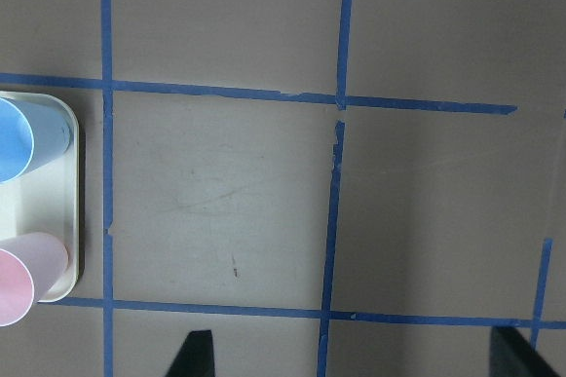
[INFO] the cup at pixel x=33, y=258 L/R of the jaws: left
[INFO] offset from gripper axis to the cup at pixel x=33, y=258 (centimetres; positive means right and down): [-28, 5]
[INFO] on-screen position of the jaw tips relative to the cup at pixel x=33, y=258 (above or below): below
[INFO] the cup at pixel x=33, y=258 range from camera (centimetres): 42
